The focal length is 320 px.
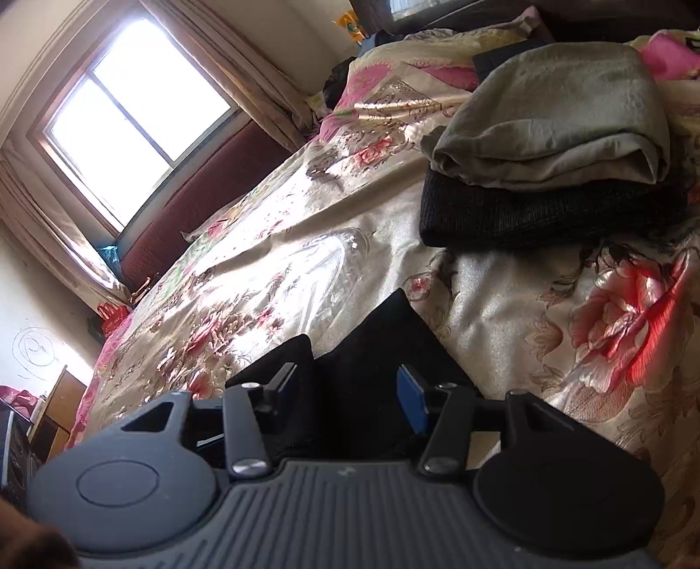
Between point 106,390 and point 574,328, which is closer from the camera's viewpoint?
point 574,328

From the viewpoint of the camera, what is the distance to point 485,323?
0.207 meters

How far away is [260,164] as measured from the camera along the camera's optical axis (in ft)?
6.683

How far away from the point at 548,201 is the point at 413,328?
13.5cm

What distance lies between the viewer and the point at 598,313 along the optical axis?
0.145m

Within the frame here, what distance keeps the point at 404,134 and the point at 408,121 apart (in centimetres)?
4.1

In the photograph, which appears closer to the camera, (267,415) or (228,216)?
(267,415)

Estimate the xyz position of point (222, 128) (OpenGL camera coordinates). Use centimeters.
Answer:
(-88.2, 119.6, -199.9)

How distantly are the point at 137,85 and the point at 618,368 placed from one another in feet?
9.475

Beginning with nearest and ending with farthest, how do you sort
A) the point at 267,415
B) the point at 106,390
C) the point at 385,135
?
the point at 267,415 → the point at 385,135 → the point at 106,390

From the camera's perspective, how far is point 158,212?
2.106 m

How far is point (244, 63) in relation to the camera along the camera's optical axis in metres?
1.696

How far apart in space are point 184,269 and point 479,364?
1.175m

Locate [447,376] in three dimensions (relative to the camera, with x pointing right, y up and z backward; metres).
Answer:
(0.063, -0.050, -0.190)

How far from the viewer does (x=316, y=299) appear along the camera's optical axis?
359 millimetres

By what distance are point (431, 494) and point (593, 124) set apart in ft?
0.693

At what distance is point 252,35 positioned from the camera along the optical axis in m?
1.661

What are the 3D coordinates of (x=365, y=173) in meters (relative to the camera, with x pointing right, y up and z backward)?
(0.037, 0.220, -0.560)

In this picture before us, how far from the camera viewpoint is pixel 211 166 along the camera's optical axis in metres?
1.986

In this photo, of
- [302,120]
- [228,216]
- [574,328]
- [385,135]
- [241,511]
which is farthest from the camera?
[302,120]

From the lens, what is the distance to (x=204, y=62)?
1640 mm

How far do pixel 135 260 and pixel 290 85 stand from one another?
1712 mm

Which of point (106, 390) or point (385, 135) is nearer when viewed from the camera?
point (385, 135)
